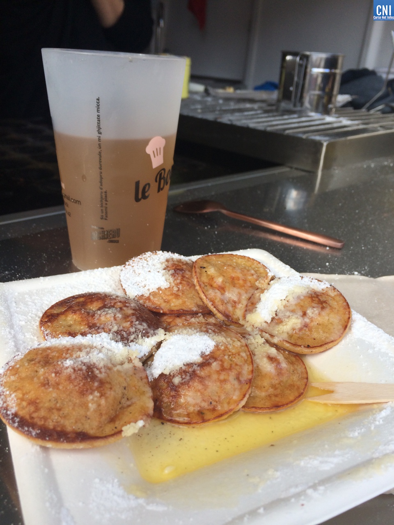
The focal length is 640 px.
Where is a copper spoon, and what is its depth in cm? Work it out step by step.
Position in the image: (254, 221)
Endpoints: (175, 206), (344, 243)
Size in the image = sqrt((344 - 175)**2 + (243 - 206)**2) = 173 px
Actual size ~ 13.1 cm
Distance from the camera = focal length * actual size / size in the image = 640 * 13.1 / 173 = 48.5 cm
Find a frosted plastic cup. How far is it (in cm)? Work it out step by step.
Position in the image: (113, 148)
Endpoints: (113, 53), (114, 264)
Size in the image = sqrt((114 - 113)**2 + (264 - 53)**2) = 211 px
Actual size ~ 11.3 cm
Distance from the camera = focal length * actual size / size in the image = 640 * 11.3 / 211 = 34.3 cm
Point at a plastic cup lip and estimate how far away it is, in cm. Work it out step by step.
Position in the image: (115, 54)
Endpoints: (41, 49), (184, 59)
Size in the image = sqrt((184 - 41)**2 + (59 - 49)**2) = 143 px
Actual size ~ 7.2 cm
Distance from the camera = focal length * actual size / size in the image = 640 * 7.2 / 143 = 32.2 cm
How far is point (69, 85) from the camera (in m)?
0.328
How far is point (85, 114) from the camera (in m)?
0.333
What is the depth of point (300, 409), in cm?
29.3
